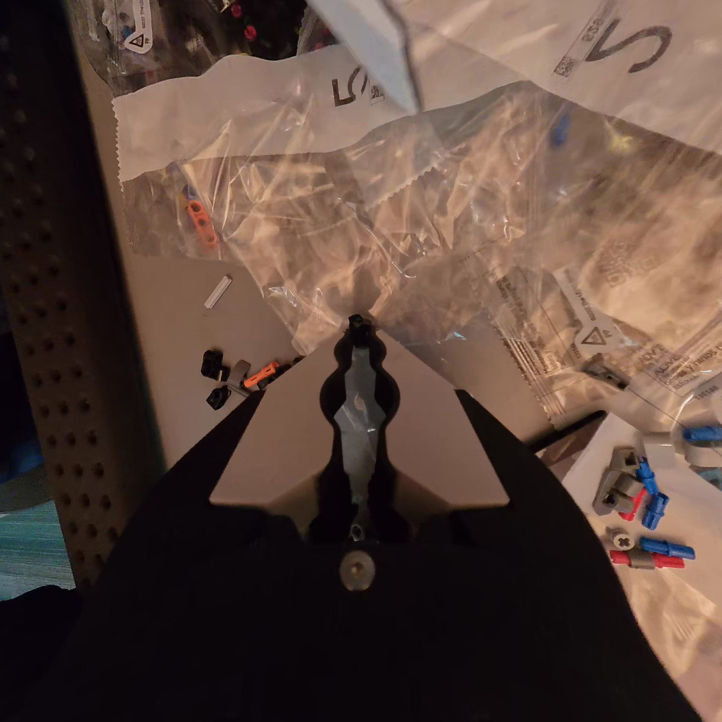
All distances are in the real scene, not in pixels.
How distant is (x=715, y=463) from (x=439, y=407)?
0.368ft

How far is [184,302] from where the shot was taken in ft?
0.623

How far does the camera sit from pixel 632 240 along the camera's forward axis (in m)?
0.114

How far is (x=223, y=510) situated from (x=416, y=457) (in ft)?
0.143

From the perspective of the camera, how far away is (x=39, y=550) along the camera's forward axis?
1.335 metres

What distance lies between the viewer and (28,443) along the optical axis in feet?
1.040

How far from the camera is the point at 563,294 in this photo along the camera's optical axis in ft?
0.412

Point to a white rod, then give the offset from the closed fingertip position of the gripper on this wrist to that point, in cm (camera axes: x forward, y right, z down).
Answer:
(218,292), offset (2.4, -8.4, -2.5)

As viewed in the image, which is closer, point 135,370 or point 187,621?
point 187,621

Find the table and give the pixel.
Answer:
(176, 296)

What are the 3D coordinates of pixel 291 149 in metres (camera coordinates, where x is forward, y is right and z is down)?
(0.146, -0.033, -0.102)

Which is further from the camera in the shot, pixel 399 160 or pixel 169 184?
pixel 169 184

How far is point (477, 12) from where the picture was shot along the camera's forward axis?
11.6 cm

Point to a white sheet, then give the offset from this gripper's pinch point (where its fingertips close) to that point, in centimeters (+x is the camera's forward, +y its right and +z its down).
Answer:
(593, 468), offset (-2.9, 9.4, 5.8)

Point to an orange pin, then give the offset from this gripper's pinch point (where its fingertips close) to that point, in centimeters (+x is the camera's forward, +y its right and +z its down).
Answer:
[262,374], offset (2.0, -5.7, 2.2)

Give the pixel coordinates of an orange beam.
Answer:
(201, 223)

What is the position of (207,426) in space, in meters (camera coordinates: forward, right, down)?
(0.195, -0.098, 0.042)

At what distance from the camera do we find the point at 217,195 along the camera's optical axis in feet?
0.529

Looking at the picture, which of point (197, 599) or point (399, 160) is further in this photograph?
point (399, 160)

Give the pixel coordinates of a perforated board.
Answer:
[58,273]

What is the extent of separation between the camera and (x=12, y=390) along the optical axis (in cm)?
27.1

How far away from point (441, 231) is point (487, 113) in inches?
1.85

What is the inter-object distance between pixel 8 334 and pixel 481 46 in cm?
38.4
